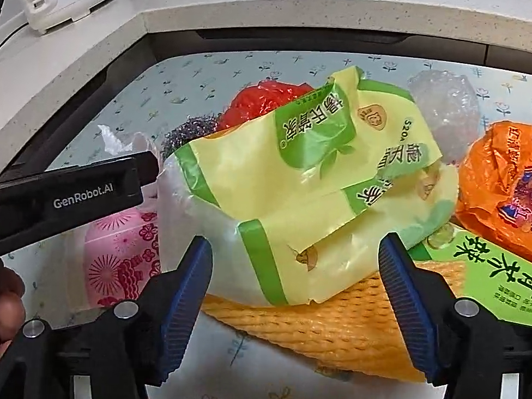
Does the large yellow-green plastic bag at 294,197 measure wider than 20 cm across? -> Nope.
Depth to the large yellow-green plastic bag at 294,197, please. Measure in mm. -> 148
